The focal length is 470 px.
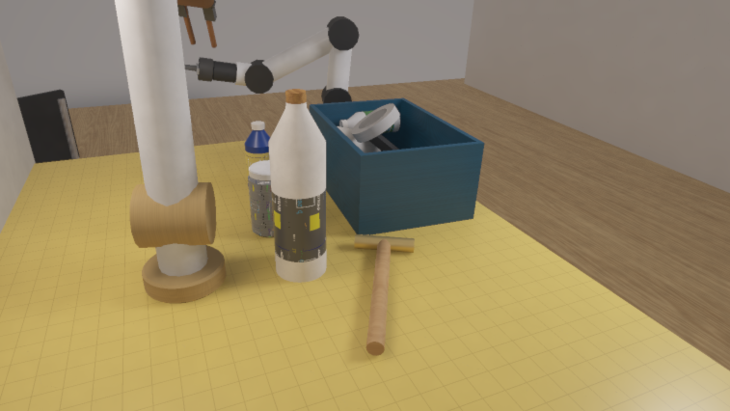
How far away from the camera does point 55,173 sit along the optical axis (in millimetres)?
1169

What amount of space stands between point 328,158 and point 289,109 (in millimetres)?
380

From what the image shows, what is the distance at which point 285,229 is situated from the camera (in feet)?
2.47

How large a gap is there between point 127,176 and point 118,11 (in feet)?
2.18

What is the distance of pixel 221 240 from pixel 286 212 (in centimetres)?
23.5

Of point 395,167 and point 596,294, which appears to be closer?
point 596,294

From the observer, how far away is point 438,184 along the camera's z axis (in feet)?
3.11

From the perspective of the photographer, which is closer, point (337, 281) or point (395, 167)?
point (337, 281)

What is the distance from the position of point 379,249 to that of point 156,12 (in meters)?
0.51

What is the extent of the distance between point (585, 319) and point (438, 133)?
0.52 m

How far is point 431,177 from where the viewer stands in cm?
93.5

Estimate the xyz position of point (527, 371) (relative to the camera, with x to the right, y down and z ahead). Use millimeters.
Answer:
(212, 218, 637)

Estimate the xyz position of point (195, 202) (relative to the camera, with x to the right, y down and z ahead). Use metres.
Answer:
(-0.251, -0.005, 0.691)

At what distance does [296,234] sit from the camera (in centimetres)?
75.3

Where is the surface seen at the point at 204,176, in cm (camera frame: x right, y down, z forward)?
(-40.5, -7.5, 118.2)

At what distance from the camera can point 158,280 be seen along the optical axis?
72.6cm

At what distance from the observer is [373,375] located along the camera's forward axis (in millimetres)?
619

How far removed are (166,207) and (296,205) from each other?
19.1cm

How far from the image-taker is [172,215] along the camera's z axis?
0.68 metres

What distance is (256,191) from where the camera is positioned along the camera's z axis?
87.5cm
